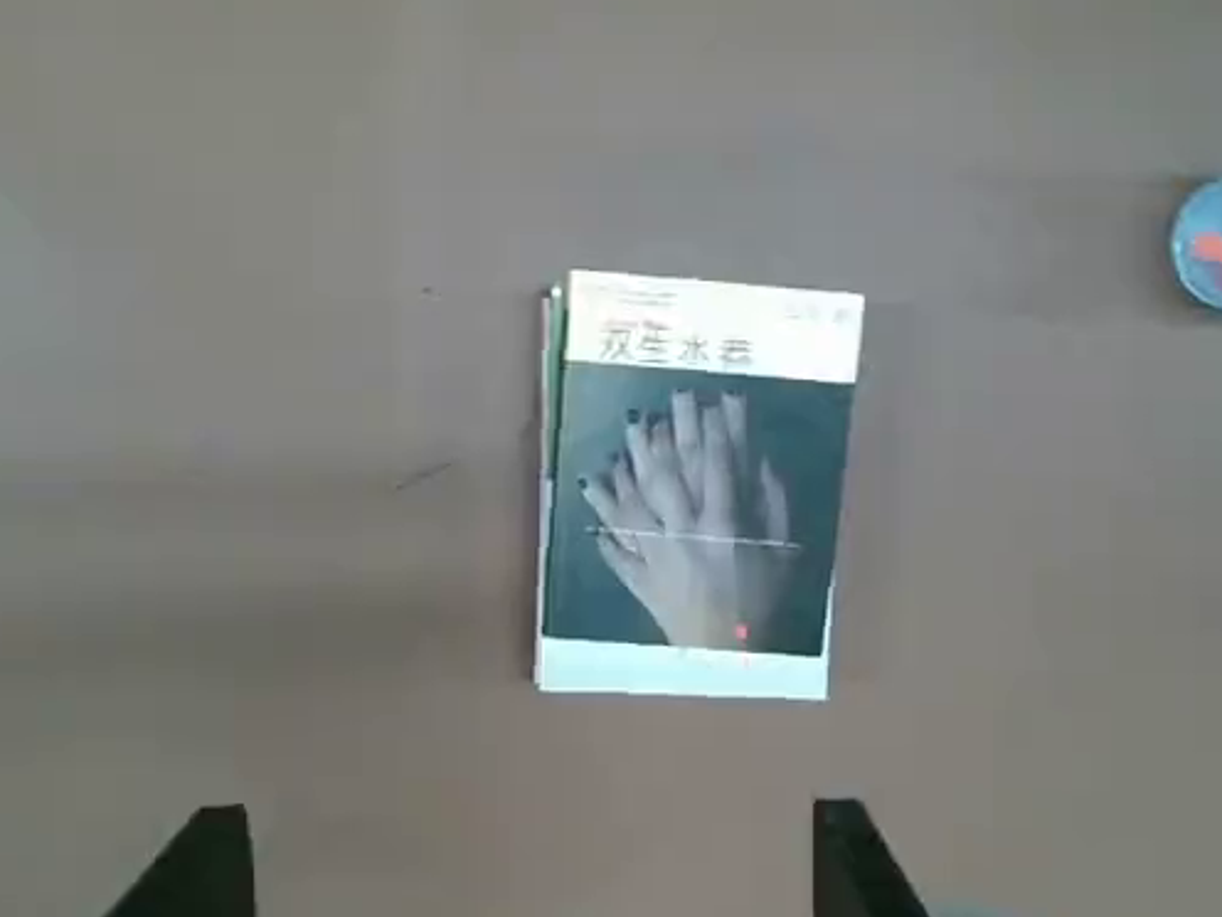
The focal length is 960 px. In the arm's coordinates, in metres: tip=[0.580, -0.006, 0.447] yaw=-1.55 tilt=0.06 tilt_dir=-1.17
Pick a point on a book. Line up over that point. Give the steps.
Book: at (695, 395)
Spot straight below the gripper: (540, 501)
Offset right in the picture ≈ 0.088 m
Offset up in the picture ≈ 0.061 m
Picture right, in the arm's axes = (cos(yaw), sin(yaw)) = (cos(-1.55), sin(-1.55)) = (0.021, -1.000)
Picture up, in the arm's axes = (-sin(yaw), cos(yaw)) = (1.000, 0.021)
Move = offset right × picture right + offset up × picture up = 0.088 × (0.021, -1.000) + 0.061 × (1.000, 0.021) = (0.063, -0.087) m
New position = tip + move = (0.580, -0.006) + (0.063, -0.087) = (0.643, -0.093) m
Distance to move = √(0.063² + (-0.087)²) = 0.107 m
Lined up before the move (within 0.02 m)? 0.107 ≥ 0.02, so no
